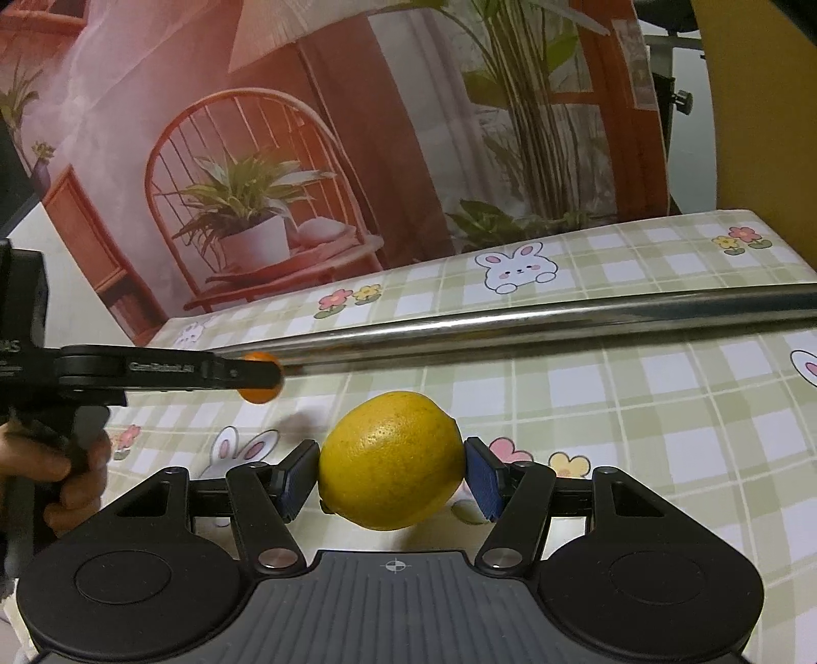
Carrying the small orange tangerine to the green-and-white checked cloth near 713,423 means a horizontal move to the right in the frame.
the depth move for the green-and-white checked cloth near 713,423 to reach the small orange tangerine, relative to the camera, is farther
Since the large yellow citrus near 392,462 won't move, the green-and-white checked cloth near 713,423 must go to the left in the image to meet it.
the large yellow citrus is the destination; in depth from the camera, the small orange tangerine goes closer
